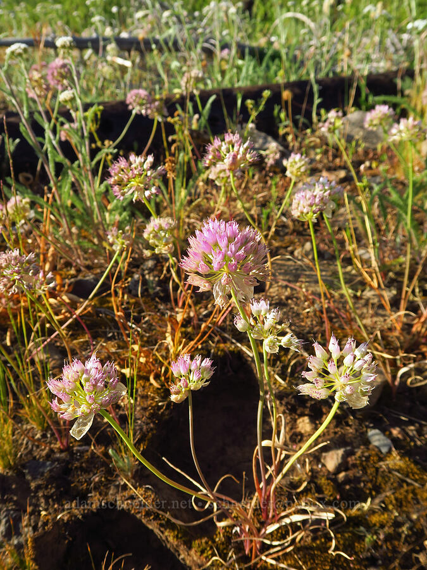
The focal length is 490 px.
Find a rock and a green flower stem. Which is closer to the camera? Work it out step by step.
Rock: at (360, 130), depth ~ 66.5 cm
Green flower stem: at (262, 388), depth ~ 22.1 cm
Comparison: 22.1 < 66.5
Closer: green flower stem
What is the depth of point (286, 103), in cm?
68.5
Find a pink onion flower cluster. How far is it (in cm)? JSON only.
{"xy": [226, 260], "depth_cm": 19.7}
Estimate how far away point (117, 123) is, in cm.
59.1
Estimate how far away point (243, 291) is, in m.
0.203
